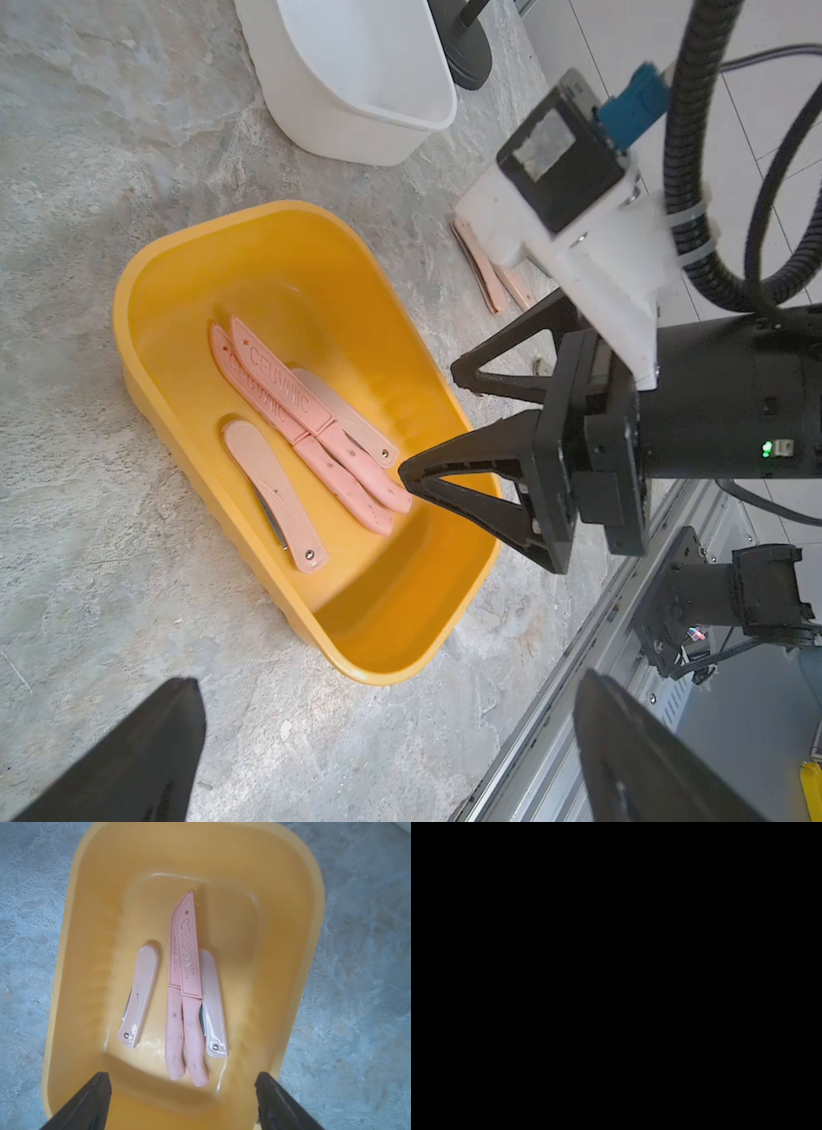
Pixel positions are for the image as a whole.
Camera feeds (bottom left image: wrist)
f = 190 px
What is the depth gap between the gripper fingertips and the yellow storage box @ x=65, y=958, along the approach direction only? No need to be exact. about 7 cm
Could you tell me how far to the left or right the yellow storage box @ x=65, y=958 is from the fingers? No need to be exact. left by 9 cm
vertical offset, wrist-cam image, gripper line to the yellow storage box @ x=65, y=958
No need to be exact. up by 3 cm
